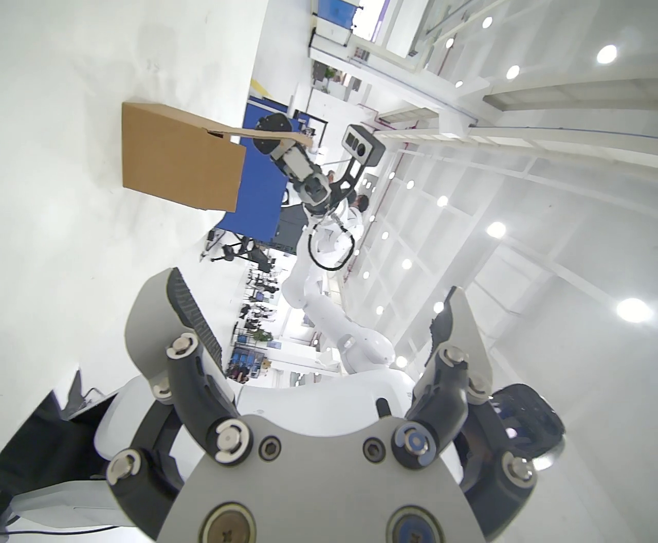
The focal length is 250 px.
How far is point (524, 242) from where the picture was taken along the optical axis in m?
4.31

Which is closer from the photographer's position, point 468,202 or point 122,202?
point 122,202

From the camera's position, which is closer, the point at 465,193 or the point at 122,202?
the point at 122,202

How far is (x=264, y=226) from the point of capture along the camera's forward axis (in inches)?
52.59

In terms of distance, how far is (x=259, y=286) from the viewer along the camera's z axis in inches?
263.84

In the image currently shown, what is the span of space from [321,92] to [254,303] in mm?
5768

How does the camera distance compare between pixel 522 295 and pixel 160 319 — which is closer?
pixel 160 319

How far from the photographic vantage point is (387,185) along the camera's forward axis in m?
7.58

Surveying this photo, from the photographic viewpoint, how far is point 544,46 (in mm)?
3609

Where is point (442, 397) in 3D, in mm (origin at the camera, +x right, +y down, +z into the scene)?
(37, 36, 73)

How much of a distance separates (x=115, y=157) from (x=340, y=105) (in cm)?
755.3

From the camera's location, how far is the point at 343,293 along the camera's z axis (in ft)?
26.95

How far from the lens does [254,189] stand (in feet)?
3.92

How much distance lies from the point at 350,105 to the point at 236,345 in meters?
7.09

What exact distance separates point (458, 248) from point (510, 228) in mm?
971

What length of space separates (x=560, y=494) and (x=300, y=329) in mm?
5886

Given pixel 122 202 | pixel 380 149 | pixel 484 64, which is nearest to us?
pixel 122 202

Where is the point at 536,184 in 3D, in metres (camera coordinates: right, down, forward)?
(3.963, -1.713, 4.275)

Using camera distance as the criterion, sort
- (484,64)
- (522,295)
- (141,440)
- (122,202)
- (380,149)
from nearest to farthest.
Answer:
1. (141,440)
2. (122,202)
3. (380,149)
4. (522,295)
5. (484,64)

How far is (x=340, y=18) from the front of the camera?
4469 mm

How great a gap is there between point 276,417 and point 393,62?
6726mm

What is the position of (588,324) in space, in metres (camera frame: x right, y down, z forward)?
(3.800, 0.656, 3.211)

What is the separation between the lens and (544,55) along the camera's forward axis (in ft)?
11.85
